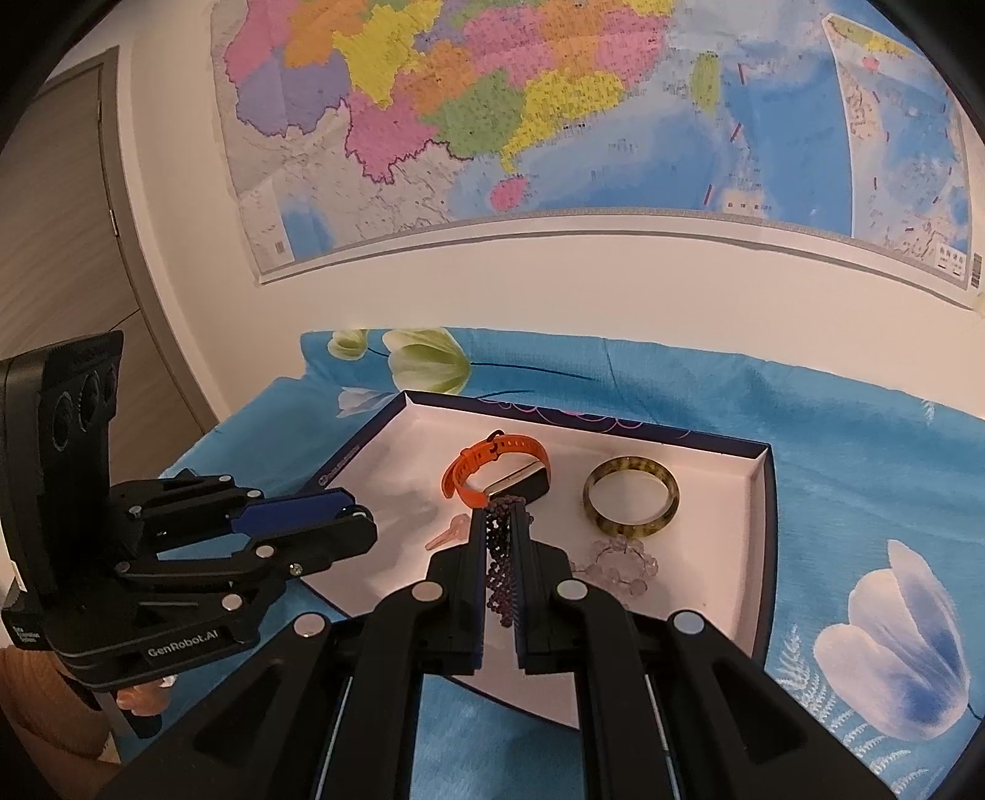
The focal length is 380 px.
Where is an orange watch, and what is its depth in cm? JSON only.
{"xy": [531, 482], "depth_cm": 23.3}
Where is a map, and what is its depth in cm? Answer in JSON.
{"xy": [370, 120], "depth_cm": 27.3}
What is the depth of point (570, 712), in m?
0.13
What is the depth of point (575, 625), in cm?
7.2
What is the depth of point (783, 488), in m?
0.20
